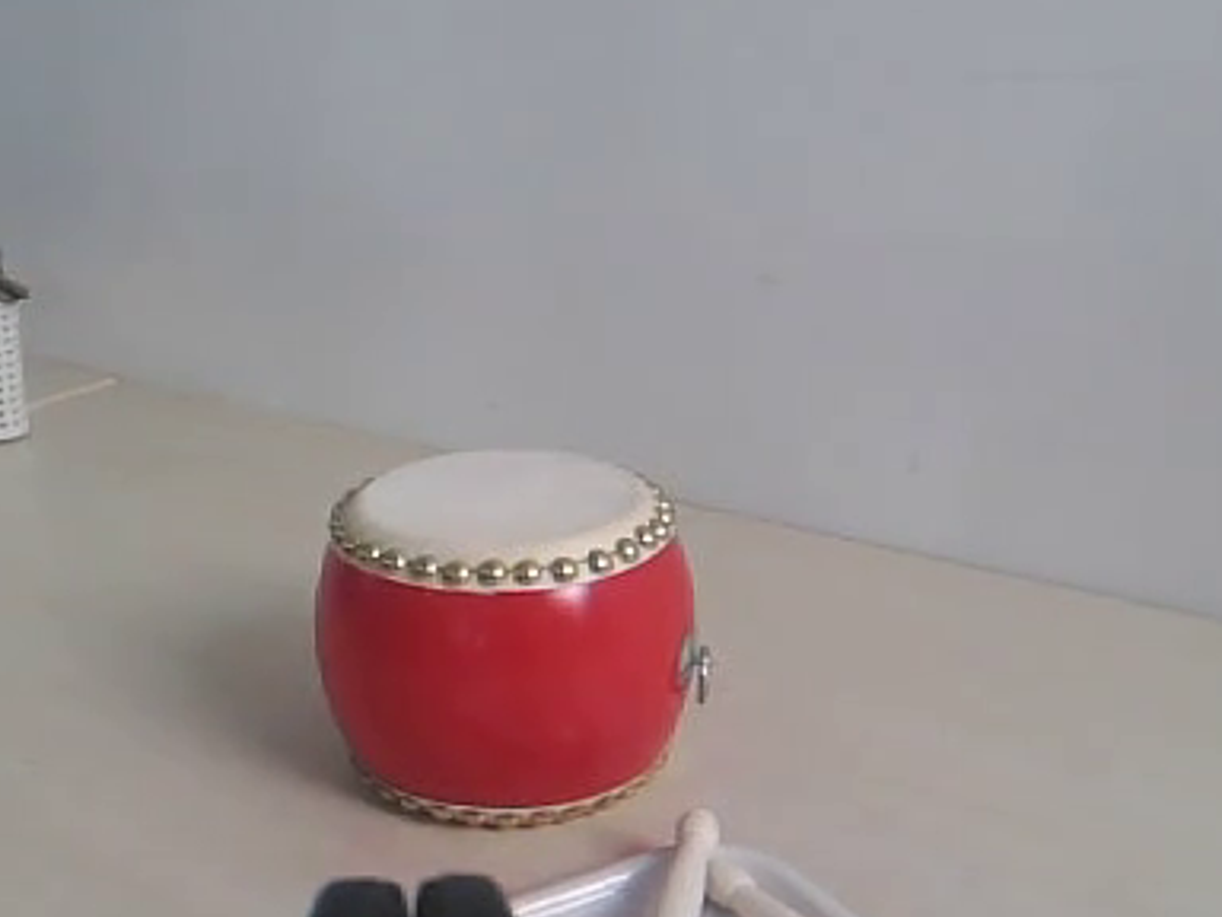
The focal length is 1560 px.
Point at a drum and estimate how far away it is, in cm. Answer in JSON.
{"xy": [510, 654], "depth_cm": 51.7}
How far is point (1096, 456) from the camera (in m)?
0.684
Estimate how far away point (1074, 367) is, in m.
0.677
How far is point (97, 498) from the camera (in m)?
0.918
